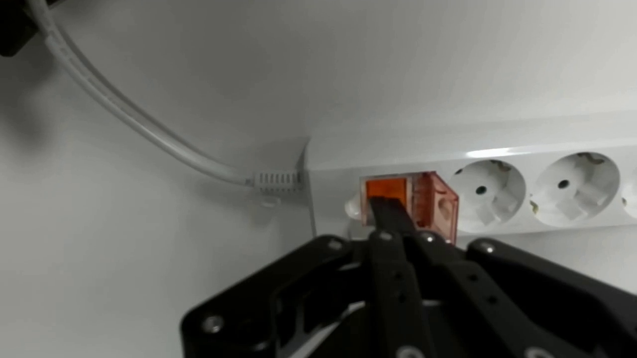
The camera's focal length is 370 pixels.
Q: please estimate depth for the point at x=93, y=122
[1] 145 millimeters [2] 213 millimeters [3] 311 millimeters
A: [2]
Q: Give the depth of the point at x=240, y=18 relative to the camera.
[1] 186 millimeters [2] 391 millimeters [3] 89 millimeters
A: [1]
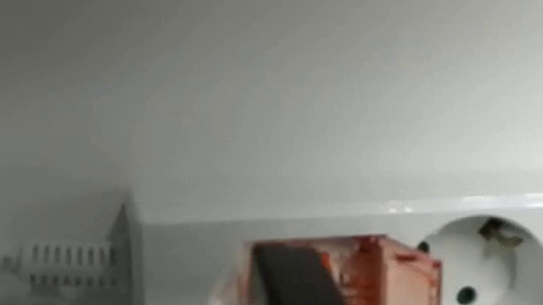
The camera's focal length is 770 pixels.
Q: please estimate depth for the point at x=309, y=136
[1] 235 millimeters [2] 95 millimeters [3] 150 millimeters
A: [1]
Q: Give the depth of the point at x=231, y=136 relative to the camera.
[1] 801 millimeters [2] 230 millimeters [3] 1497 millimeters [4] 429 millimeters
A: [2]
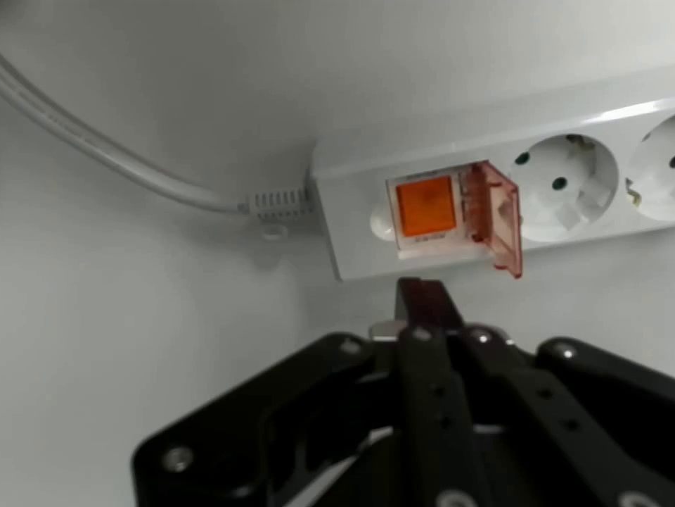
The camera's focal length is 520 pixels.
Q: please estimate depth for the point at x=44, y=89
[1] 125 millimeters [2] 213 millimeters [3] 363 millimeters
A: [2]
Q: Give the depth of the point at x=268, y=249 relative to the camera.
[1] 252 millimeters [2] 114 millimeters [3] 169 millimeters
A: [1]
